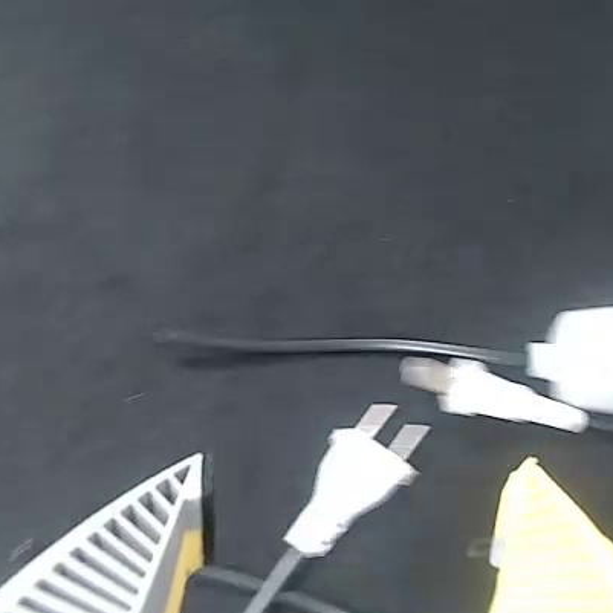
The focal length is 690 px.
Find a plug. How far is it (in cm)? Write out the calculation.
Location: (360, 473)
Edge pixels: (289, 528), (410, 423)
Apparent size = √((410 - 289)² + (528 - 423)²) = 160 px
Physical size ≈ 5.2 cm
Depth = focal length · physical size / apparent size = 690 · 5.2 / 160 = 22.4 cm
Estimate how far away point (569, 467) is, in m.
0.215
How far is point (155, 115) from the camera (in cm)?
29.7
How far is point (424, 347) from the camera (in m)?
0.234
